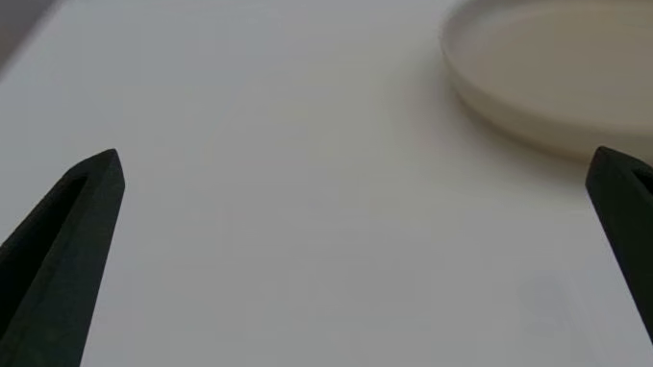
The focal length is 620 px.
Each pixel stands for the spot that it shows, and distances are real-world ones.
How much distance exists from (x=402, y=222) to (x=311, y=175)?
2.54 inches

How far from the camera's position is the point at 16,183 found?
0.375 metres

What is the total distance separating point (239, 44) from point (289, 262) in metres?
0.244

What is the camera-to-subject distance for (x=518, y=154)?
33.8cm

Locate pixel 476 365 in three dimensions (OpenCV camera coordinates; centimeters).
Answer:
(5.8, 7.1, 24.0)

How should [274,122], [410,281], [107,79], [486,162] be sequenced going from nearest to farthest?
[410,281] < [486,162] < [274,122] < [107,79]

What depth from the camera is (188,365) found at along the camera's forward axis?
0.256m

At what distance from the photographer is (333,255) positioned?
0.296 m

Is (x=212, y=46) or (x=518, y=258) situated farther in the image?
(x=212, y=46)

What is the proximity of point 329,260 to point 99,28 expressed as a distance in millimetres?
367

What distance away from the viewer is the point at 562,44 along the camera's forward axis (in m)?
0.407

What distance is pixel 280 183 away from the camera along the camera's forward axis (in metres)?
0.343

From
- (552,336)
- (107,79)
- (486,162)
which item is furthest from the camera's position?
(107,79)

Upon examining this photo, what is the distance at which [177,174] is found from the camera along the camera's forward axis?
362 millimetres

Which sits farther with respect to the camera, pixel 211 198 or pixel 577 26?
pixel 577 26

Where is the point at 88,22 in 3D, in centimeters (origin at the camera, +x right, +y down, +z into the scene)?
(-21.5, -14.5, 55.7)

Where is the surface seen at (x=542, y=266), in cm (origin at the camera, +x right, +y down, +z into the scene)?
(9.5, 3.7, 27.5)

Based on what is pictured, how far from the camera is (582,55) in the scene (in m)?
0.397

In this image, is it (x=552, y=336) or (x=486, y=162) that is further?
(x=486, y=162)

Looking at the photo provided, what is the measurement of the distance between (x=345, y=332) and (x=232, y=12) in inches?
14.12

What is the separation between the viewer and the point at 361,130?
374 mm

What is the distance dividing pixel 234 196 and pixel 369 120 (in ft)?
0.323

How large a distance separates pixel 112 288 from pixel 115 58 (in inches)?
10.10
